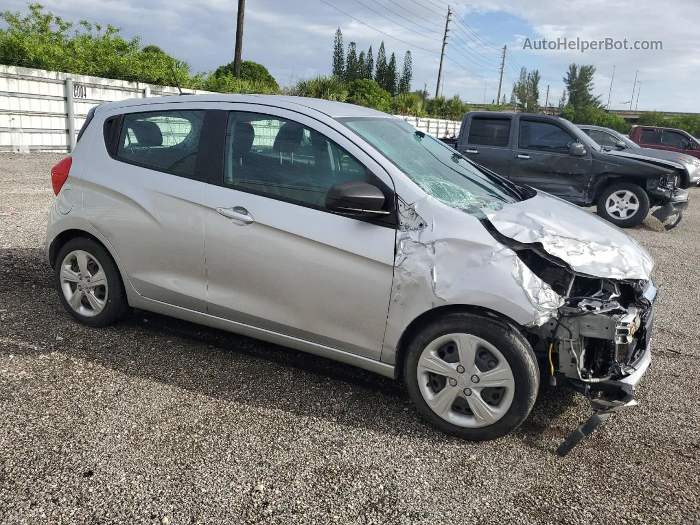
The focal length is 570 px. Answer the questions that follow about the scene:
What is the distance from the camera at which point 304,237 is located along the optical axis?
3.20 meters

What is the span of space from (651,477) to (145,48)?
26.6m

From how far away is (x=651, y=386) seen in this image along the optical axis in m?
3.80

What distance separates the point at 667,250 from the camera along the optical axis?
8.62 meters

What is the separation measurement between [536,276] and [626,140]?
1429cm

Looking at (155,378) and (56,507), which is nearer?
(56,507)

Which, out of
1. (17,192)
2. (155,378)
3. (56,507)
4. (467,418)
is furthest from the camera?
(17,192)

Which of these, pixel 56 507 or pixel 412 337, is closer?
pixel 56 507

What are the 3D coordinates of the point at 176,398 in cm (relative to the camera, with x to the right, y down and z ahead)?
(-102, 80, 335)

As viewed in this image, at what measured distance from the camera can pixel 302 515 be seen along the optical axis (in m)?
2.43

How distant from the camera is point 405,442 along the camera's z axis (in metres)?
3.02

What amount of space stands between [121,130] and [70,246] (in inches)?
36.3

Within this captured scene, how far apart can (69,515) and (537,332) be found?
229 centimetres

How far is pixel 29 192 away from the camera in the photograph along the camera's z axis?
1003 centimetres

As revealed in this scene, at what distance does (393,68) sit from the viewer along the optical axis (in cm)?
7831

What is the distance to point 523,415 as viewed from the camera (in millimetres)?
2896

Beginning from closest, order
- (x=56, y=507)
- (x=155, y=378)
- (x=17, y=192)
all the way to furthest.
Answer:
1. (x=56, y=507)
2. (x=155, y=378)
3. (x=17, y=192)

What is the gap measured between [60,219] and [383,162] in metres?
2.46

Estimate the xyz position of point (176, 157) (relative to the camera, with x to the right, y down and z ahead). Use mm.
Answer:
(-1137, -686, 3732)

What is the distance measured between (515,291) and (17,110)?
53.8 feet

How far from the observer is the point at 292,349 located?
13.5ft

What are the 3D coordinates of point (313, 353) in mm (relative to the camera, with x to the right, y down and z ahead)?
(-220, 552, 3453)
